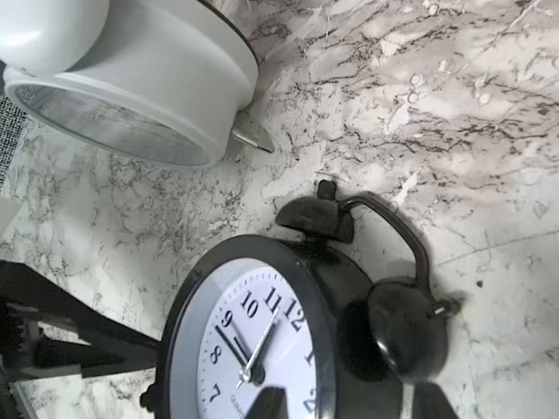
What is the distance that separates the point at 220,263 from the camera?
7.48 inches

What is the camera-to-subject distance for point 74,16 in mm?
165

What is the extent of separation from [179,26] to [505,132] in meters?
0.146

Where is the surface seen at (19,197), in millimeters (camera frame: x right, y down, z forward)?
(-311, -17, 568)

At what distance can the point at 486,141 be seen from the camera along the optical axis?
5.99 inches

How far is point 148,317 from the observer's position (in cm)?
30.5

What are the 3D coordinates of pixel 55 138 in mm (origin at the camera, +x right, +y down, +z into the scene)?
(-252, -80, 523)

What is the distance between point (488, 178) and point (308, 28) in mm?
144

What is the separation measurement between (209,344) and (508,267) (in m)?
0.132

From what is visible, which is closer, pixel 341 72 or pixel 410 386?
pixel 410 386

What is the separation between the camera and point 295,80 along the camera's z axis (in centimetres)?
24.1

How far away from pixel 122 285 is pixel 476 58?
289 mm

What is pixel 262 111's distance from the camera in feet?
0.848

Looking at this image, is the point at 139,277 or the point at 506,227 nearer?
the point at 506,227

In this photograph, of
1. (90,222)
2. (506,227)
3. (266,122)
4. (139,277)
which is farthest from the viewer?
(90,222)

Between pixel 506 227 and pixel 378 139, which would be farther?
pixel 378 139

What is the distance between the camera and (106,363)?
0.224 m

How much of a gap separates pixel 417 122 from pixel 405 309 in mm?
79

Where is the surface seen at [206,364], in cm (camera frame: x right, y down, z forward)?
(-3.0, 6.4, 19.8)

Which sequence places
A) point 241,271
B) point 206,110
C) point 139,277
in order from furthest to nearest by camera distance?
point 139,277
point 206,110
point 241,271

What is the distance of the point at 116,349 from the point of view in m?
0.218

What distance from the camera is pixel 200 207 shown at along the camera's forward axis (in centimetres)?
28.6

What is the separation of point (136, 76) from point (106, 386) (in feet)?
0.727
